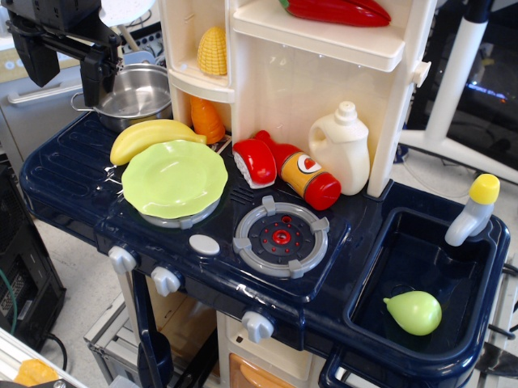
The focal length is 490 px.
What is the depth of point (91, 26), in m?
0.372
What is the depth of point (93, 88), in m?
0.390
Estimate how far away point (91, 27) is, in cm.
37.2
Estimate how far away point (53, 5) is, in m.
0.349
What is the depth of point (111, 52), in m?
0.372
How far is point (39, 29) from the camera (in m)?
0.390
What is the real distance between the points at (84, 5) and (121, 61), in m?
0.048
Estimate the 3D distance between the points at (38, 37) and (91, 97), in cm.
6.0
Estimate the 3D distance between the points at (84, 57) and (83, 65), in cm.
0.6
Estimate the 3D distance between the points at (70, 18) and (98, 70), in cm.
4.1
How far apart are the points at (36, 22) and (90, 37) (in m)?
0.044
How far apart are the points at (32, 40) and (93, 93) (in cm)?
6.2
